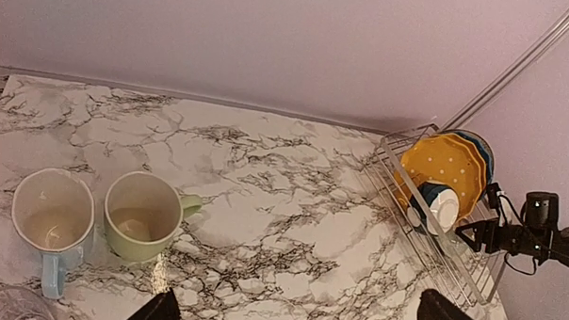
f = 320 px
Prompt: Which is horizontally closer to the image's right edge, the light-blue mug seen at <53, 203> or the pale-green mug seen at <144, 210>?
Response: the pale-green mug

Prompt: Would pushing the light-blue mug seen at <53, 203> toward the pale-green mug seen at <144, 210> send it rightward in this image?
Response: yes

